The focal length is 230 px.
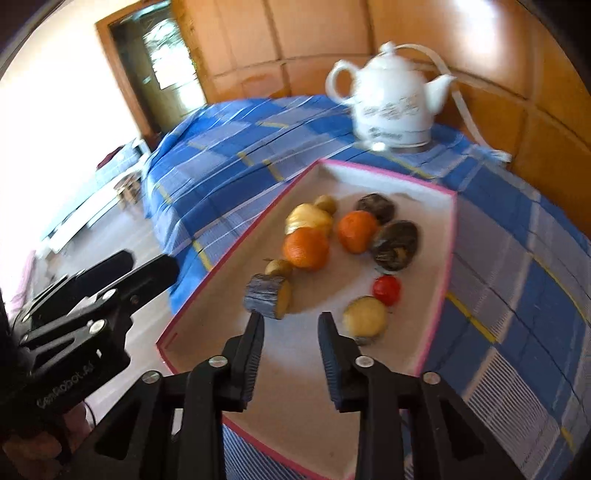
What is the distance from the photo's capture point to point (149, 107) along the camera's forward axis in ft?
8.89

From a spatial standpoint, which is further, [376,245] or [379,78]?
[379,78]

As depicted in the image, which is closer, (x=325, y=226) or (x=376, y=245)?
(x=376, y=245)

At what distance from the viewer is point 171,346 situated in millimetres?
174

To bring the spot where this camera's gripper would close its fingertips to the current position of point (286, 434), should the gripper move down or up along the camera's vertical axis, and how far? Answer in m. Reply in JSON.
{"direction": "down", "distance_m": 0.093}

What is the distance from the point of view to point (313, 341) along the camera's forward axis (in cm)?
17.3

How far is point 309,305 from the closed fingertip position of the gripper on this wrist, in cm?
6.6

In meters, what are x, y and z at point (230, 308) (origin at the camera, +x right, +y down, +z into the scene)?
(-0.057, 0.047, 0.205)

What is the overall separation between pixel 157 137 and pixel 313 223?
106.27 inches

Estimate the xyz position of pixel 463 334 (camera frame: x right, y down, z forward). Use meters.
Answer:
(0.148, 0.066, 0.146)

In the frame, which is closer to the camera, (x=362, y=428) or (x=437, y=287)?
(x=362, y=428)

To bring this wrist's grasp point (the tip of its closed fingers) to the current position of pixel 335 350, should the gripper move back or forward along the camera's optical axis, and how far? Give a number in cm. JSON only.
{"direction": "back", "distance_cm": 4.3}

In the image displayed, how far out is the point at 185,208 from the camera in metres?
0.33

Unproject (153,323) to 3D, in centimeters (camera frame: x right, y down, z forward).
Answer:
(-60.6, 28.7, 83.8)

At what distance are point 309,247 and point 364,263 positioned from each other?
0.192 feet

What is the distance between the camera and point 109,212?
1713 mm

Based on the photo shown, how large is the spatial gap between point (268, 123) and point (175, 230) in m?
0.41

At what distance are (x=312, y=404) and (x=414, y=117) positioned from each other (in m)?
0.39

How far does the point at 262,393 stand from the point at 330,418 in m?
0.06

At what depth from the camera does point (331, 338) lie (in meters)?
0.10

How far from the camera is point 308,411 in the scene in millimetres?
139

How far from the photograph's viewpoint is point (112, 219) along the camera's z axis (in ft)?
5.22

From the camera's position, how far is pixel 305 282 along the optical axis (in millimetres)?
208

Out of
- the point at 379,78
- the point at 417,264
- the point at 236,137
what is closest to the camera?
the point at 417,264

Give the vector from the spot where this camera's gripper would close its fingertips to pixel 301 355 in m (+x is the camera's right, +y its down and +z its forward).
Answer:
(0.007, 0.040, 0.038)

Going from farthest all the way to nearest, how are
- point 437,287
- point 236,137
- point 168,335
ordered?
point 236,137
point 168,335
point 437,287

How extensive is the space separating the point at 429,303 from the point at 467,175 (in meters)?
0.25
